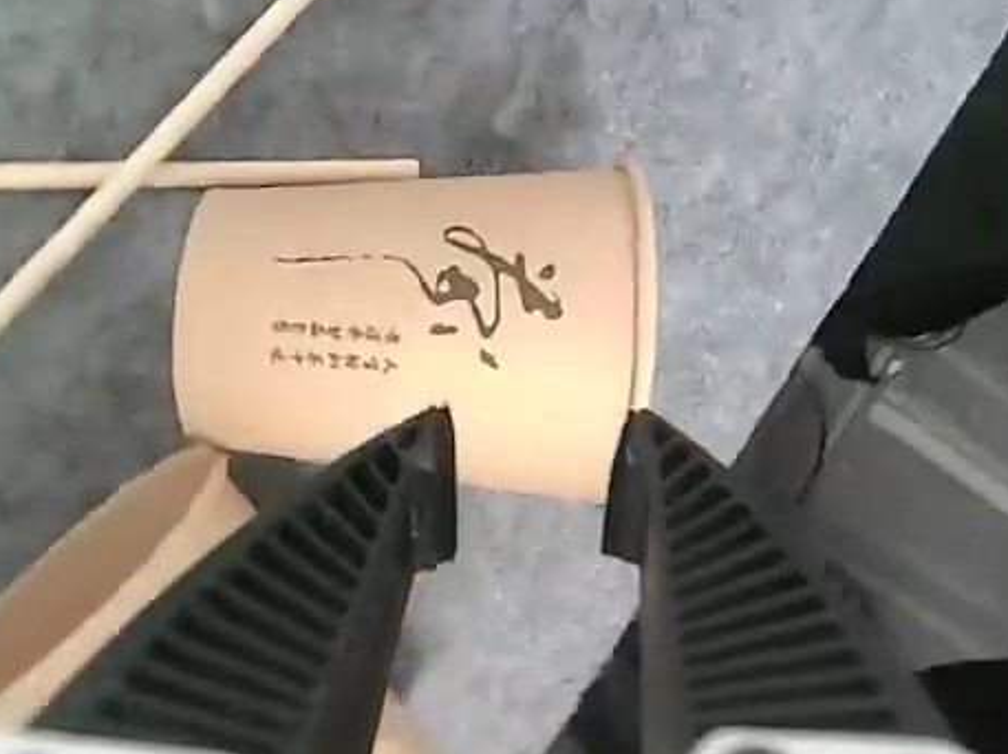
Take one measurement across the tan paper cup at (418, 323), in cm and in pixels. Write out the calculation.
Physical size ~ 9.0 cm
Edge pixels: (175, 311), (653, 335)
Apparent size = sqrt((653 - 175)**2 + (335 - 311)**2) = 479 px
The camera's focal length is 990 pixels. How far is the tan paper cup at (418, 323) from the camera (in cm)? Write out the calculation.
Distance = focal length * physical size / apparent size = 990 * 9.0 / 479 = 18.6 cm
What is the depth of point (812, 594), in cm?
9.7
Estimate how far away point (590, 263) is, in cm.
18.0
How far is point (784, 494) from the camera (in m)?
1.019
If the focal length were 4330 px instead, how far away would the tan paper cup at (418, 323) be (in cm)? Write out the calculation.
Distance = focal length * physical size / apparent size = 4330 * 9.0 / 479 = 81.4 cm
